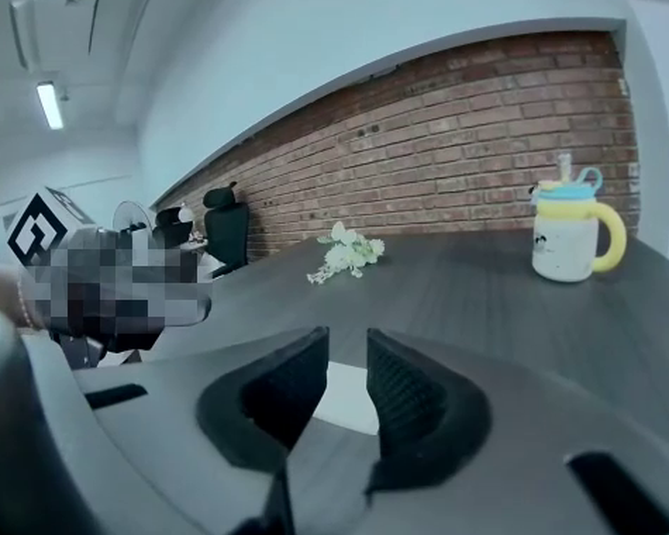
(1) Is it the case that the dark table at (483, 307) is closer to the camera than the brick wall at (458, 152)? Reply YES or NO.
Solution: YES
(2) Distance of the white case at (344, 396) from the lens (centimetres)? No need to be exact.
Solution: 20
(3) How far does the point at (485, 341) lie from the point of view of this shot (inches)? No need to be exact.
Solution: 9
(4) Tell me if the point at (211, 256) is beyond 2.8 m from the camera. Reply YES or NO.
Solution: NO
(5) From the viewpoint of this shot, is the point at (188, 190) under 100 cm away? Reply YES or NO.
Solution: NO
